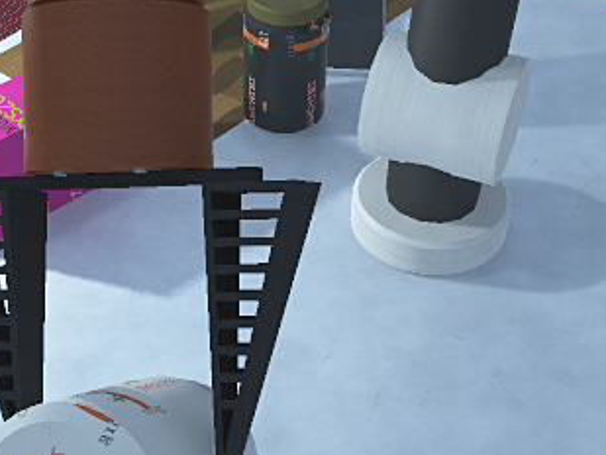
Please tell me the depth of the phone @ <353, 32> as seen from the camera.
1.256 m
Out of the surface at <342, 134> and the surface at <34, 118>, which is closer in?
The surface at <34, 118>
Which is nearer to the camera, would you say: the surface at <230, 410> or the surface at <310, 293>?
The surface at <230, 410>
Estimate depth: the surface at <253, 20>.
1.078 m
